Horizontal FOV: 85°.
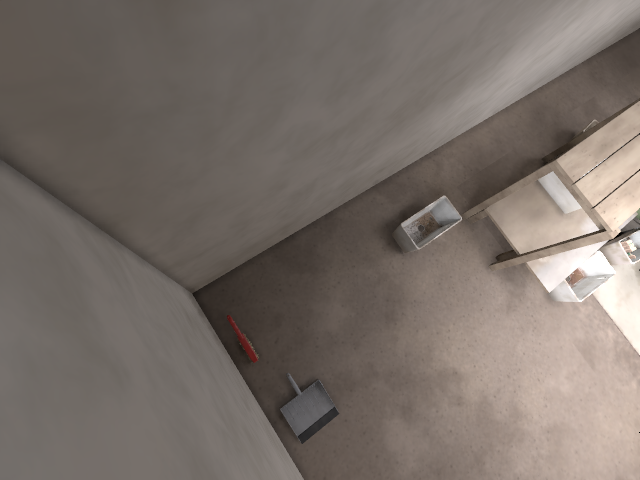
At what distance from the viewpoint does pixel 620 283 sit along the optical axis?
240.4 cm

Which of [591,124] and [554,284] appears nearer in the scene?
[554,284]

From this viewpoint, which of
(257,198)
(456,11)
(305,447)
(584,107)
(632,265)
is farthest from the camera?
(584,107)

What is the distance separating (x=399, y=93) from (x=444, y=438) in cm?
182.3

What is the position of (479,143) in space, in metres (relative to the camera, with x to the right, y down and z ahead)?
(1.156, -0.699, 2.511)

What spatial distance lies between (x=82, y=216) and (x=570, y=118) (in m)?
3.335

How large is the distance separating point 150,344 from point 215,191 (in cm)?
44.6

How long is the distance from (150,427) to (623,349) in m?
2.929

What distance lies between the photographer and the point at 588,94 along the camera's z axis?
2.855 meters

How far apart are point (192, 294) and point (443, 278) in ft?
4.912

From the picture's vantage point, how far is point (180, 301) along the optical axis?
4.175ft

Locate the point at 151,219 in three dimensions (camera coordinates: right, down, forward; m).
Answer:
(-0.412, -0.050, 0.848)

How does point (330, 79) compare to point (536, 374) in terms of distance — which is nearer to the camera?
point (330, 79)

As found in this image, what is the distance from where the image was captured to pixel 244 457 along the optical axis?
77.9cm

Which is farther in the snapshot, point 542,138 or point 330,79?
point 542,138

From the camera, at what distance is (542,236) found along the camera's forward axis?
2095 mm

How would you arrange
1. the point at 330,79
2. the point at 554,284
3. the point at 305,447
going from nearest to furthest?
the point at 330,79 → the point at 305,447 → the point at 554,284

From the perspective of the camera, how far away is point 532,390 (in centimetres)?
208.9

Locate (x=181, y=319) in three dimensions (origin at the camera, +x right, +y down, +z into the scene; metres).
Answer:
(-0.424, 0.244, 1.061)

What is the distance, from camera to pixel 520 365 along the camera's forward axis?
211.7 centimetres

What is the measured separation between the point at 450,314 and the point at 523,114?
170.4 centimetres

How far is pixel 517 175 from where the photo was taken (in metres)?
2.498

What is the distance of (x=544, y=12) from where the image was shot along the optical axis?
1.222 meters
